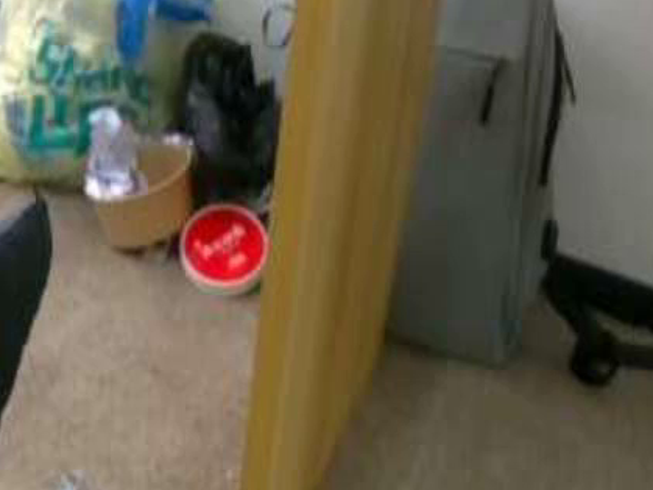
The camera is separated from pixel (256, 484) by 570 mm.
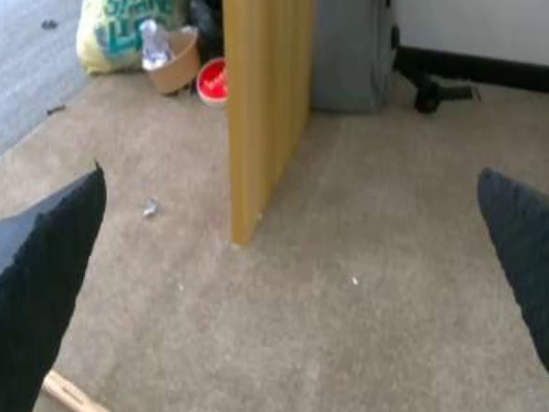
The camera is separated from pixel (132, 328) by 638 mm.
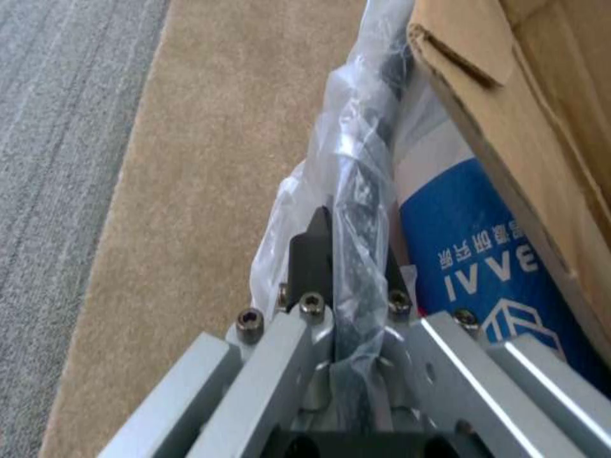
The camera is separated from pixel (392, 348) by 100 mm.
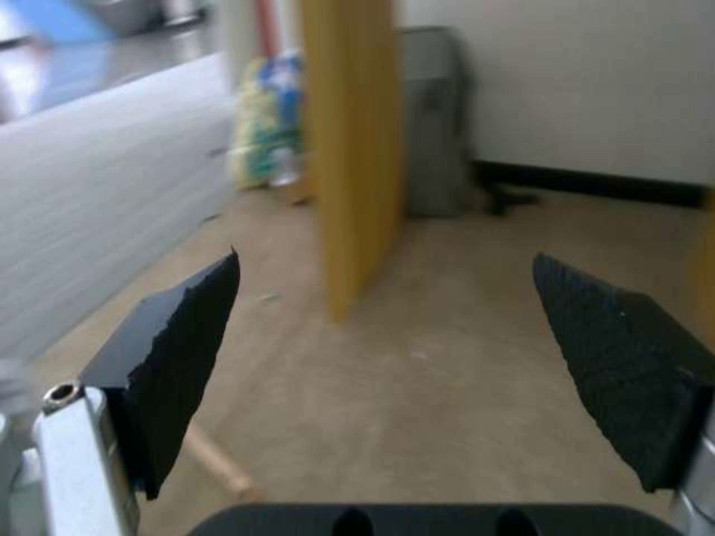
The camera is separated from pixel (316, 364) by 693 mm.
